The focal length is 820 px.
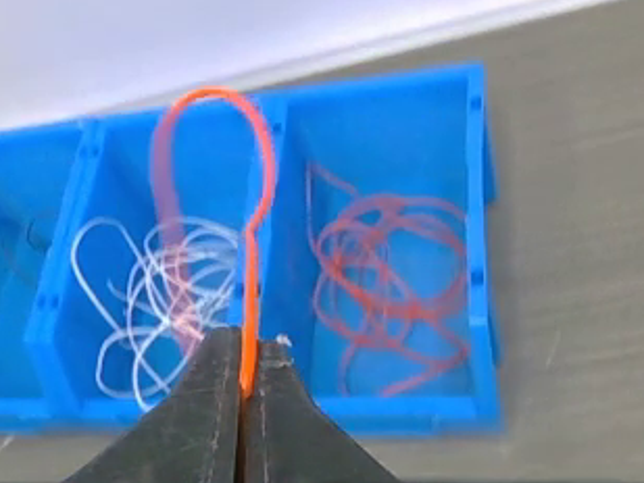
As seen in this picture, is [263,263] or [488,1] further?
[488,1]

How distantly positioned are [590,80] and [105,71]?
453mm

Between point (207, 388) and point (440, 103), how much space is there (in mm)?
507

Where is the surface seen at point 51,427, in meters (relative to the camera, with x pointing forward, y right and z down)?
(0.611, -0.209, 0.144)

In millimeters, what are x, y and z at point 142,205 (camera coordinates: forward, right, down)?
(689, -154, -31)

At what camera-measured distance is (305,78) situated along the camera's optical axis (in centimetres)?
78.8

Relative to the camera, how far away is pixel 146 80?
82.1 centimetres

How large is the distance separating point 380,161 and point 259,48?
217mm

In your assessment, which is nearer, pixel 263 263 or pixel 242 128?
pixel 263 263

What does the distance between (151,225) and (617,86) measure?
0.402m

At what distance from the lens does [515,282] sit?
1.994 feet

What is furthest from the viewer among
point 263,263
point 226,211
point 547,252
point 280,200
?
point 226,211

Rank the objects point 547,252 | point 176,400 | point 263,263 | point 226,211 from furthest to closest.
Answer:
point 226,211 → point 547,252 → point 263,263 → point 176,400

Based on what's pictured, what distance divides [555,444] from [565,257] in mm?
141

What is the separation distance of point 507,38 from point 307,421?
0.687 meters

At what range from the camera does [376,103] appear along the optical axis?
60.1 cm

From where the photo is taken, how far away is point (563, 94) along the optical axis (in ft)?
2.255

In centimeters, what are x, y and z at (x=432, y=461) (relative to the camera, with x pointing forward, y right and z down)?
(55.2, 7.3, 14.8)

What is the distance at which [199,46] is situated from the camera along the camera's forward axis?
2.589ft

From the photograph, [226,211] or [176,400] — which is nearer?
[176,400]

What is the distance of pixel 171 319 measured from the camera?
0.649m

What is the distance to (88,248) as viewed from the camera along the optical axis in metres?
0.604

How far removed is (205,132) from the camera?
2.103 ft
